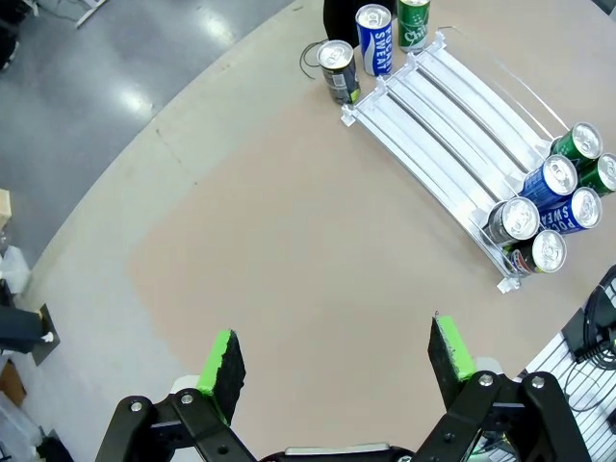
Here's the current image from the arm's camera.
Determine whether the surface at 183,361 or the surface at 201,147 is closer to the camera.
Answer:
The surface at 183,361.
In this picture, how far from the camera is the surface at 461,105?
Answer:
0.51 m.
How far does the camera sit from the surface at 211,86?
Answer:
1.66 m.
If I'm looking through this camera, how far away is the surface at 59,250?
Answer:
1.75 m.
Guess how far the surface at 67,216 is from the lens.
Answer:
1.77 m.
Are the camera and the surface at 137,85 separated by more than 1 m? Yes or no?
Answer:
Yes.
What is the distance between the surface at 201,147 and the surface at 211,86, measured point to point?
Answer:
0.35 m.
